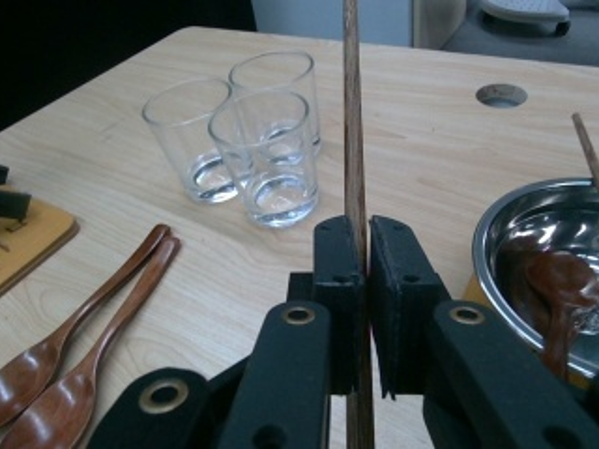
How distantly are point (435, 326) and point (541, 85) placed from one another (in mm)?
440

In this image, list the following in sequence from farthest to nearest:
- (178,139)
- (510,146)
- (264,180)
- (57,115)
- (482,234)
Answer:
(57,115)
(510,146)
(178,139)
(264,180)
(482,234)

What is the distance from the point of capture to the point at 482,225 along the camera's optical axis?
0.229 m

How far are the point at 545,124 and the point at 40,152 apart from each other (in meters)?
0.543

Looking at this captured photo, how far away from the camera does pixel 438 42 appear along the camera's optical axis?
5.631ft

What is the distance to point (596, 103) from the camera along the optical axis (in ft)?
1.208

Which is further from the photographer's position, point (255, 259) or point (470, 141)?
point (470, 141)

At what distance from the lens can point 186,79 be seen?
56.3 cm

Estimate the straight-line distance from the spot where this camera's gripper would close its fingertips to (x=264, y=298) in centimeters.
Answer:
18.2

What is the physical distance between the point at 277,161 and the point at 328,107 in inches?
7.39

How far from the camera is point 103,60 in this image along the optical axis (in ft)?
4.387

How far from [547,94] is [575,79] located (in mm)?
43

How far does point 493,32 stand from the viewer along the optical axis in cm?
176.3

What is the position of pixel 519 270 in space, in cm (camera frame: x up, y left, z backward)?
(-2.8, -13.2, -23.5)

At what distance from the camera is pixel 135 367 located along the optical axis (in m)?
0.265

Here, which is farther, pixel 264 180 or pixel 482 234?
pixel 264 180

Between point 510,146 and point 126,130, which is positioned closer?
point 510,146

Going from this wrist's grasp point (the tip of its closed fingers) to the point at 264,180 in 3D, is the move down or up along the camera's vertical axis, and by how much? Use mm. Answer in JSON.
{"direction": "up", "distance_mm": 38}

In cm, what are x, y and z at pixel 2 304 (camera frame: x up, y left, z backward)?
(-6.2, 22.9, -32.8)

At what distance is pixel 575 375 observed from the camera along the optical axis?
0.164 m

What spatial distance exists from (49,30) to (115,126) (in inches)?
36.87

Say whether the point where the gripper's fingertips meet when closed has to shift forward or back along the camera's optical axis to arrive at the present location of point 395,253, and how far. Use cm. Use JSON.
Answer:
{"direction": "back", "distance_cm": 2.6}

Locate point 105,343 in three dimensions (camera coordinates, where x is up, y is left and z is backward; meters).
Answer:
(-0.077, 0.125, -0.270)

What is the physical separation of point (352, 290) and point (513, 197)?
0.204 m

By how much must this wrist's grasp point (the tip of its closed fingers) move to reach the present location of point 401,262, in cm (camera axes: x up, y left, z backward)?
(-0.1, -0.5, 3.0)

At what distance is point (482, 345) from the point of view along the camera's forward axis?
0.060 m

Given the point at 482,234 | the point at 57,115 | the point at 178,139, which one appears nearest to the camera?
the point at 482,234
